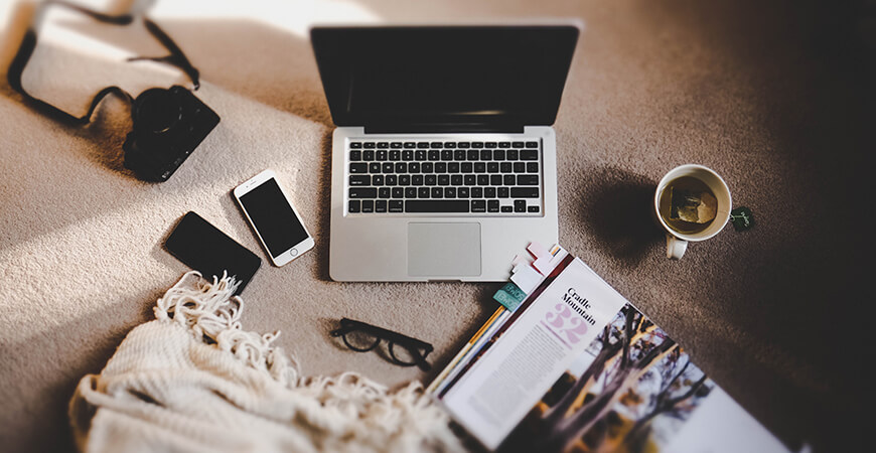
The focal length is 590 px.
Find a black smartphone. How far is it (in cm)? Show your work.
Position in the image: (211, 251)
Endpoints: (173, 230), (255, 274)
Apparent size = sqrt((255 - 173)**2 + (274 - 230)**2) = 93 px
Physical size ~ 13.1 cm
Depth = focal length * physical size / apparent size = 590 * 13.1 / 93 = 83.1 cm
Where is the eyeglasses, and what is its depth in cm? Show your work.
Position in the image: (395, 340)
Endpoints: (332, 330), (431, 366)
Apparent size = sqrt((431 - 332)**2 + (366 - 330)**2) = 105 px
Physical size ~ 14.3 cm
Depth = focal length * physical size / apparent size = 590 * 14.3 / 105 = 80.4 cm
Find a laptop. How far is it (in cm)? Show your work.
Position in the image: (441, 147)
Endpoints: (399, 280), (479, 26)
Apparent size = sqrt((479 - 399)**2 + (280 - 26)**2) = 266 px
Physical size ~ 36.3 cm
Depth = focal length * physical size / apparent size = 590 * 36.3 / 266 = 80.5 cm
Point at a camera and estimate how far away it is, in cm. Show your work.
Position in the image: (165, 131)
Endpoints: (135, 172), (193, 95)
Apparent size = sqrt((193 - 135)**2 + (172 - 95)**2) = 96 px
Physical size ~ 13.7 cm
Depth = focal length * physical size / apparent size = 590 * 13.7 / 96 = 84.2 cm
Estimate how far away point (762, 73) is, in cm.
87.9
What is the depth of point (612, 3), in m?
0.920
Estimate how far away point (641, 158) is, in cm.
86.0
